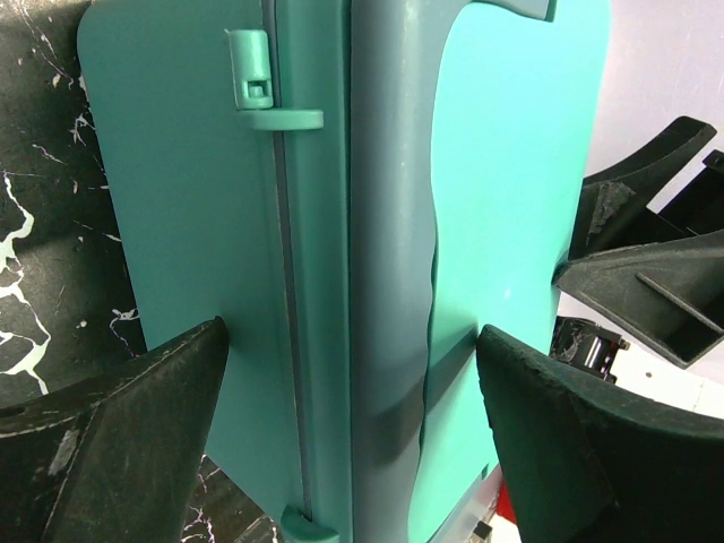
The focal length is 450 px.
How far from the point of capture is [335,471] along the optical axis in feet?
0.41

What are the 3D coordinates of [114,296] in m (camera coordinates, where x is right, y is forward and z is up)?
(-0.112, 0.207, -0.011)

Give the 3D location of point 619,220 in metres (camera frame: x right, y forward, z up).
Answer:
(0.150, 0.248, 0.031)

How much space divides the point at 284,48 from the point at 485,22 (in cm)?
4.8

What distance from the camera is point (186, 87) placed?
0.401ft

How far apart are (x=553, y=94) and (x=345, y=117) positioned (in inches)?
3.63

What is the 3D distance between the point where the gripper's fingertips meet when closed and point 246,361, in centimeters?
3.5

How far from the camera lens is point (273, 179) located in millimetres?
104

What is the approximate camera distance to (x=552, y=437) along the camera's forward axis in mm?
89

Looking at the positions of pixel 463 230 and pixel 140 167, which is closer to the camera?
pixel 463 230

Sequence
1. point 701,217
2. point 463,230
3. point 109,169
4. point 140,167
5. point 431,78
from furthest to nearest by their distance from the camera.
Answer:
1. point 701,217
2. point 109,169
3. point 140,167
4. point 463,230
5. point 431,78

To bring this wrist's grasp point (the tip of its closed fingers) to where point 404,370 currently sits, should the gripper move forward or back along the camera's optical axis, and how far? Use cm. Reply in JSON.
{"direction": "back", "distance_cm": 3.5}

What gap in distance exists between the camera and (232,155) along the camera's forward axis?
0.373 ft

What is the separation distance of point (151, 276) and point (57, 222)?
4.5 centimetres

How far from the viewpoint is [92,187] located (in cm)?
18.7

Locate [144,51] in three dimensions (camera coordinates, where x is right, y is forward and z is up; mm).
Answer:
(-64, 134, 68)

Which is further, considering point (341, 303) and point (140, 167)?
point (140, 167)

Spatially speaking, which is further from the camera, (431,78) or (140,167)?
(140,167)

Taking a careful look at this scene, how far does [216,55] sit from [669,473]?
0.12m

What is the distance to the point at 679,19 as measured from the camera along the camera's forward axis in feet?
1.90

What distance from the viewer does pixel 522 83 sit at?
124 millimetres

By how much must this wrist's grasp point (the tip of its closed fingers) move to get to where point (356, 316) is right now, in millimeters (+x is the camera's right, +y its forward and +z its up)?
(3, -47, 9)

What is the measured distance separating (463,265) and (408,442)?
2.11 inches

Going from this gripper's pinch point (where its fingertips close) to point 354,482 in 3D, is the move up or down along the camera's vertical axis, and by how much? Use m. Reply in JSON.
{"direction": "down", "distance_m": 0.040}

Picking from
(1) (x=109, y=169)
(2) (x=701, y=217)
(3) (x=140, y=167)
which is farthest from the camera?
(2) (x=701, y=217)

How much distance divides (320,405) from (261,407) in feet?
0.11

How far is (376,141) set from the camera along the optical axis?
8.8 centimetres
